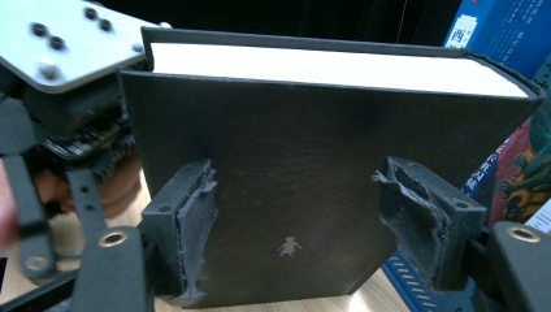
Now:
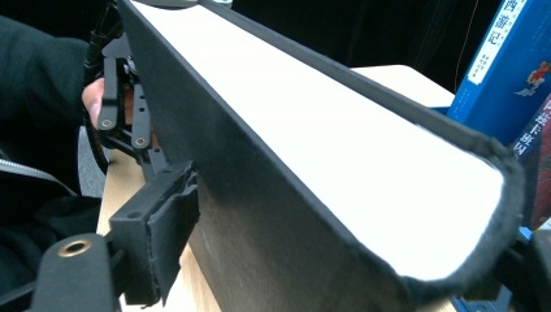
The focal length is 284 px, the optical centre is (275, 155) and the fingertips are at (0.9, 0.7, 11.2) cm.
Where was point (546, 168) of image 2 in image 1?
[500, 191]
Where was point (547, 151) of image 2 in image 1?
[502, 176]
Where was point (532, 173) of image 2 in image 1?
[488, 197]
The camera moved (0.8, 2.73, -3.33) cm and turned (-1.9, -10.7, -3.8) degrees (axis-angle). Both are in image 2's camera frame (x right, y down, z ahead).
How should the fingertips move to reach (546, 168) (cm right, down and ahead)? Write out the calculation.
In image 1: (500, 191)
Lens distortion: small
Without the rotation = (500, 191) rotated by (1.9, 10.7, 3.8) degrees = (598, 207)
Parallax in x = 598 - 546 = 52 px
Pixels from centre = 598 - 275 = 323 px
Depth = (focal length * move right - pixels from centre * move ahead) / parallax = (284 * 0.8 - 323 * (-3.33)) / 52 = (227.2 - (-1075.59)) / 52 = 1302.79 / 52 = 25.1 cm
Right of the camera ~ 24.2 cm
Down from the camera ~ 1.1 cm
Offset = (right, down, depth) - fingertips = (24.2, 1.1, 25.1) - (0.9, 0.7, 11.2) = (23.3, 0.4, 13.9) cm
Would closing now pinch that exact spot? no
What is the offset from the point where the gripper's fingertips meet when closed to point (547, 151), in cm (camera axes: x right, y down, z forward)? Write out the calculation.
In image 1: (502, 176)
Lens distortion: small
Without the rotation = (502, 176) rotated by (1.9, 10.7, 3.8) degrees = (602, 190)
Parallax in x = 602 - 547 = 55 px
Pixels from centre = 602 - 275 = 327 px
Depth = (focal length * move right - pixels from centre * move ahead) / parallax = (284 * 0.8 - 327 * (-3.33)) / 55 = (227.2 - (-1088.91)) / 55 = 1316.11 / 55 = 23.9 cm
Right of the camera ~ 23.2 cm
Down from the camera ~ -0.4 cm
Offset = (right, down, depth) - fingertips = (23.2, -0.4, 23.9) - (0.9, 0.7, 11.2) = (22.3, -1.1, 12.7) cm
Would closing now pinch that exact spot? no
